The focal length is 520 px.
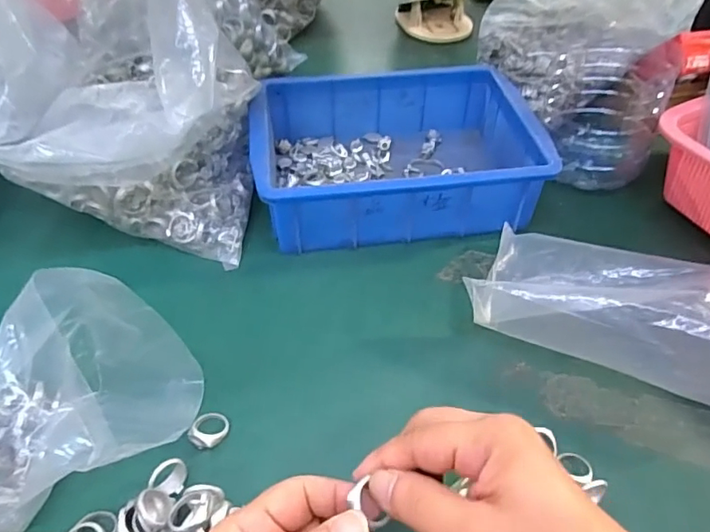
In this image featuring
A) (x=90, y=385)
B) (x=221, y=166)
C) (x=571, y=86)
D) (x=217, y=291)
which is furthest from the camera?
(x=571, y=86)

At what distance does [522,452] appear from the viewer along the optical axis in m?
0.215

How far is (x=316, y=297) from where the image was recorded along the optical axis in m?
0.418

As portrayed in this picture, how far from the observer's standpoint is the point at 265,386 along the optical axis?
0.361 metres

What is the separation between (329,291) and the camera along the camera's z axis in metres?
0.423

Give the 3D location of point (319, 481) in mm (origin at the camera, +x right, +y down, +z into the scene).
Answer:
(-17, 102, 250)

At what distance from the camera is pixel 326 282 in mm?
429

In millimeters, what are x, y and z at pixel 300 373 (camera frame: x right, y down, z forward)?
(-39, 76, 372)

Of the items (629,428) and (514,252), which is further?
(514,252)

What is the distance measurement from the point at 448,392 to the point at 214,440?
0.156 m

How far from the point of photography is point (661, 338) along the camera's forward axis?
32.5cm

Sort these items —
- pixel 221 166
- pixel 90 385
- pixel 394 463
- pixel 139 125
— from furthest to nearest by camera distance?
1. pixel 221 166
2. pixel 139 125
3. pixel 90 385
4. pixel 394 463

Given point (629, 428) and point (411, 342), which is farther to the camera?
point (411, 342)

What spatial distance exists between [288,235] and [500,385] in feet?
0.656

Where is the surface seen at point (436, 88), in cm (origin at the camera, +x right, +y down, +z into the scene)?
(8.2, -17.8, 52.5)

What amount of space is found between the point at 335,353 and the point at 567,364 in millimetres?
166

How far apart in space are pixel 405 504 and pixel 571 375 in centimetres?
19.2

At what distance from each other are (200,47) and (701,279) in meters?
0.380

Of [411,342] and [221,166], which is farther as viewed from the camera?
[221,166]

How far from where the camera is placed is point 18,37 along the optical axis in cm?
37.5

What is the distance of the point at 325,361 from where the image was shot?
379 millimetres

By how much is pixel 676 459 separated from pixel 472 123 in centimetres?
36.5

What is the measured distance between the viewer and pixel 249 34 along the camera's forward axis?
57.3 centimetres
